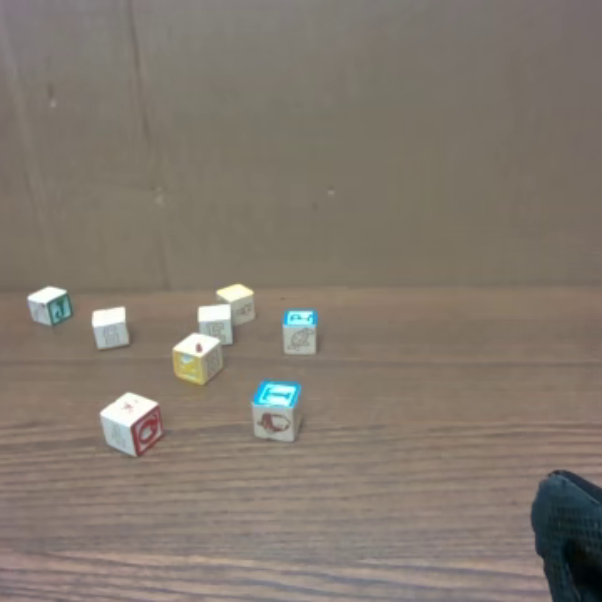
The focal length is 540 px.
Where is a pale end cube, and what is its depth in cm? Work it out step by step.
Position in the image: (131, 417)
Opposite edges: (107, 443), (156, 405)
Span in pixels = sqrt((156 - 107)^2 + (443 - 405)^2) = 62 px
Physical span ≈ 4.5 cm
Depth = focal length * physical span / span in pixels = 540 * 4.5 / 62 = 39.2 cm
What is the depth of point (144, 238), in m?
0.631
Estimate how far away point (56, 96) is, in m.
0.572
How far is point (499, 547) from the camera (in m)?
0.298
